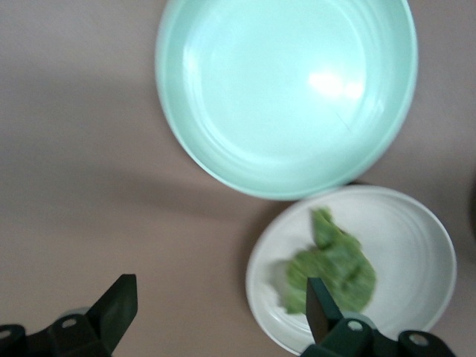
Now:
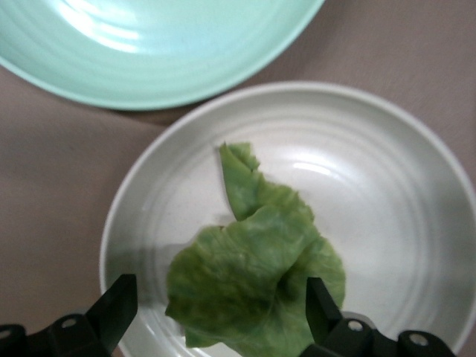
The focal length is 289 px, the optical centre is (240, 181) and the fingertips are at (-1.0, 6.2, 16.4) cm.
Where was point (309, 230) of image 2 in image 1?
[359, 256]
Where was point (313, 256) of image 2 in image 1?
[361, 270]
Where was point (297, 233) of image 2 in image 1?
[353, 258]
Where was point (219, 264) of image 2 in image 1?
[308, 271]
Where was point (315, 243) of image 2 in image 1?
[362, 263]
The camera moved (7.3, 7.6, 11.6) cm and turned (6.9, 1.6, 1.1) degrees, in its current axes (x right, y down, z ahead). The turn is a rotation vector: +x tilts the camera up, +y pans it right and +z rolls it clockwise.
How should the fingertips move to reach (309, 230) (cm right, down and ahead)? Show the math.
Same point in image 1: (359, 256)
Lens distortion: small
With the camera's turn undone = (359, 256) rotated by (-6.9, -1.6, -1.1) degrees = (356, 291)
Shift in y = 291 - 230 = 61 px
Pixels from centre = 291 - 181 = 110 px
Depth = (focal length * move down - pixels from centre * move ahead) / shift = (289 * 7.6 - 110 * 11.6) / 61 = (2196.4 - 1276) / 61 = 920.4 / 61 = 15.1 cm
Right of the camera = (x - centre x) * depth / focal length = (309 - 240) * 15.1 / 289 = 3.6 cm
Down from the camera = (y - centre y) * depth / focal length = (230 - 181) * 15.1 / 289 = 2.6 cm
Offset = (right, down, depth) - fingertips = (3.6, 2.6, 15.1) - (-1.0, 6.2, 16.4) = (4.6, -3.6, -1.3) cm
Would closing now pinch that exact spot? no
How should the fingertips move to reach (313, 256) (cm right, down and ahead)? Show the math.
Same point in image 1: (361, 270)
Lens distortion: small
With the camera's turn undone = (361, 270) rotated by (-6.9, -1.6, -1.1) degrees = (359, 306)
Shift in y = 306 - 256 = 50 px
Pixels from centre = 306 - 181 = 125 px
Depth = (focal length * move down - pixels from centre * move ahead) / shift = (289 * 7.6 - 125 * 11.6) / 50 = (2196.4 - 1450) / 50 = 746.4 / 50 = 14.9 cm
Right of the camera = (x - centre x) * depth / focal length = (313 - 240) * 14.9 / 289 = 3.8 cm
Down from the camera = (y - centre y) * depth / focal length = (256 - 181) * 14.9 / 289 = 3.9 cm
Offset = (right, down, depth) - fingertips = (3.8, 3.9, 14.9) - (-1.0, 6.2, 16.4) = (4.8, -2.3, -1.5) cm
Would closing now pinch that exact spot? no
